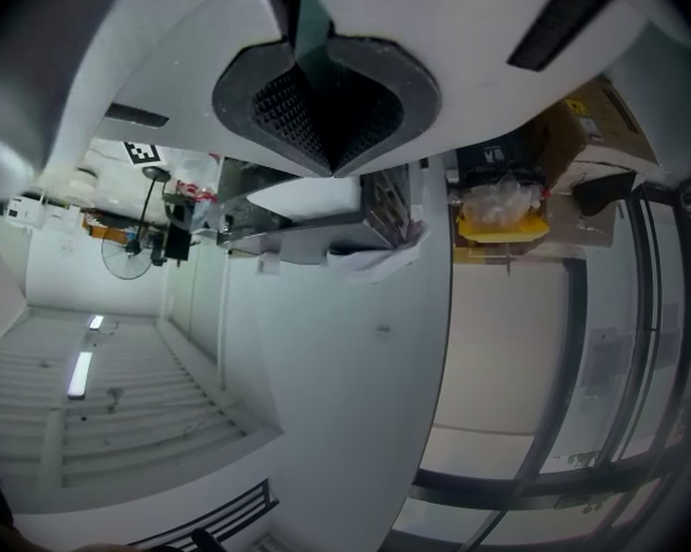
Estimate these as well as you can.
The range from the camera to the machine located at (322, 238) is 44.1 cm.
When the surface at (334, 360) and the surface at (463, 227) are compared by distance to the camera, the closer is the surface at (463, 227).
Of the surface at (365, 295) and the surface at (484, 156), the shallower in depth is the surface at (484, 156).
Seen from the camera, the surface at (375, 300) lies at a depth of 118.8 cm.
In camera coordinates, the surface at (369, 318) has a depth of 119.3 cm.
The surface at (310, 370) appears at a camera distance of 135.3 cm.
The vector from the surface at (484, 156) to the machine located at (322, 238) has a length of 79.9 cm.
